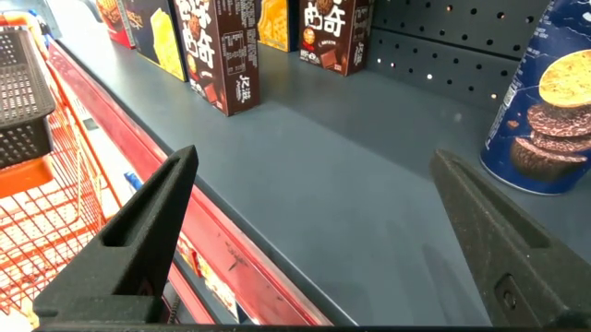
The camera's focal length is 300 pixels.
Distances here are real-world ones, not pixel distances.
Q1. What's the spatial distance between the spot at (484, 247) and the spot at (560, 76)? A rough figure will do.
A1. 16 cm.

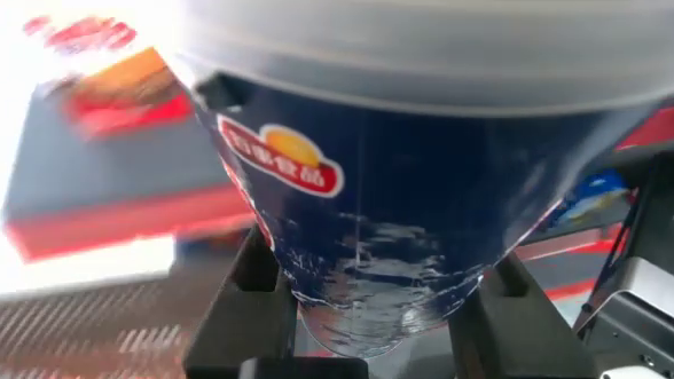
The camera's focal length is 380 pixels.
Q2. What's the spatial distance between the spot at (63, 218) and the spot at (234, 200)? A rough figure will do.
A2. 15 cm.

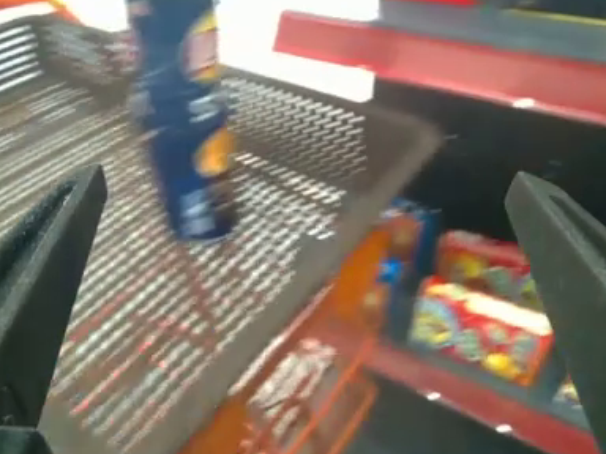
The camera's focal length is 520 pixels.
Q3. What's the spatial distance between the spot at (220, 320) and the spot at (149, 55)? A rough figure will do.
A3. 19 cm.

